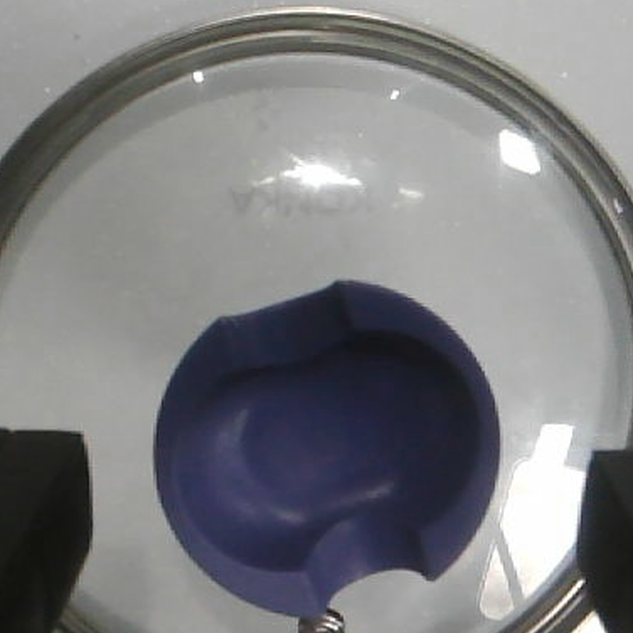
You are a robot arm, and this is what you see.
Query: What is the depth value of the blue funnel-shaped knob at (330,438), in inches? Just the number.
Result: 6.1
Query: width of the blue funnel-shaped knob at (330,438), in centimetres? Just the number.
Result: 6.1
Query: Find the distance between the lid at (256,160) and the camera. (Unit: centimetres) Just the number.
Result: 20.0
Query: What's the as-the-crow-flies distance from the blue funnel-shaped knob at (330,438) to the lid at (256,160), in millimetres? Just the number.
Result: 78
